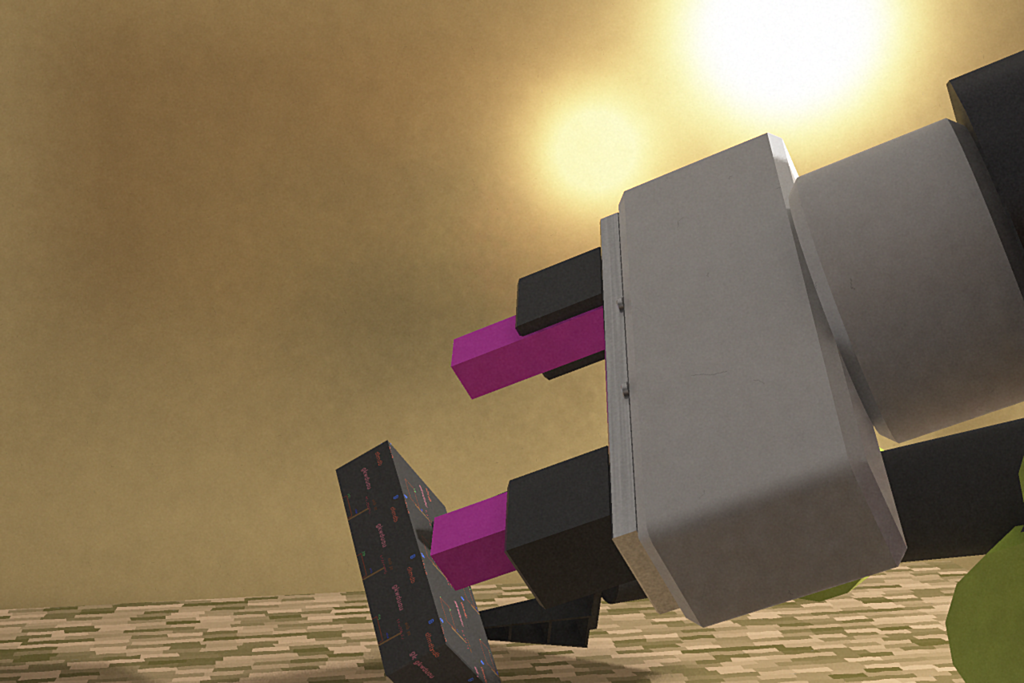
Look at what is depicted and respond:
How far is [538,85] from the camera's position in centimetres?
364.5

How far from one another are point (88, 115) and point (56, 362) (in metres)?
0.623

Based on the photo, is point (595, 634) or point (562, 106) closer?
point (595, 634)

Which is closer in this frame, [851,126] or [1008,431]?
[1008,431]

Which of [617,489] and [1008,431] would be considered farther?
[1008,431]

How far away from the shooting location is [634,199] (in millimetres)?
380

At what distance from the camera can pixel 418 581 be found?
883mm

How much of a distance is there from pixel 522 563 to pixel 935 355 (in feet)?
0.313

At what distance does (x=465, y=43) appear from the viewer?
3.622m

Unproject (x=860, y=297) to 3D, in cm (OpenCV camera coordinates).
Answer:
(7.1, -0.9, 29.6)

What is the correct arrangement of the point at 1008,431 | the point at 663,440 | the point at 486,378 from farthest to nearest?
1. the point at 1008,431
2. the point at 486,378
3. the point at 663,440

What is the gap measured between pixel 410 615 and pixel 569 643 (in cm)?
17.4

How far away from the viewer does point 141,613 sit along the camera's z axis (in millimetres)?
1280

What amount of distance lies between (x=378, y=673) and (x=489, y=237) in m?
2.605

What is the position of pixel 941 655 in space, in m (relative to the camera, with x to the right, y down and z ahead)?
(0.347, 0.254, 1.171)

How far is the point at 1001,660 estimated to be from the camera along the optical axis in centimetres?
70.9

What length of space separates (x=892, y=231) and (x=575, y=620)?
760 millimetres

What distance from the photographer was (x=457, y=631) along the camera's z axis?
0.879 meters

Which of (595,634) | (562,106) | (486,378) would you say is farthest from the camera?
(562,106)

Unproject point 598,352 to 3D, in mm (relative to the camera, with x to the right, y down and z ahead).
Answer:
(22, 3, 374)

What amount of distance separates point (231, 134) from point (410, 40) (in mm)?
505

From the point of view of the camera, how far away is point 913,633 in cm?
122.7

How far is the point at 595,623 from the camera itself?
995 mm
